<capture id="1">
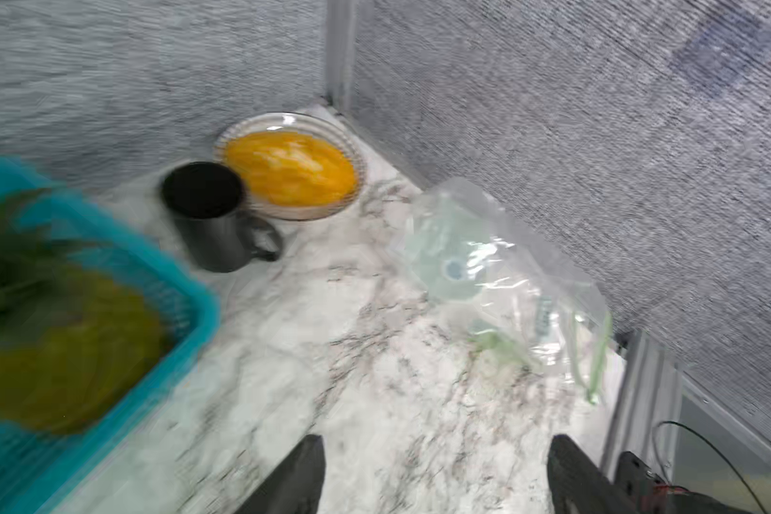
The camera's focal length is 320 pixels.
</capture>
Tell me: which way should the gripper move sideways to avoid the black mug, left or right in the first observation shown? right
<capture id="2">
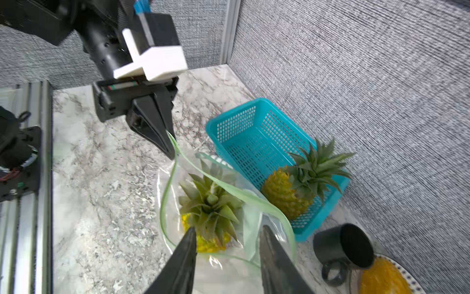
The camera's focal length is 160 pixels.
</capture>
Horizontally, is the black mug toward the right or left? right
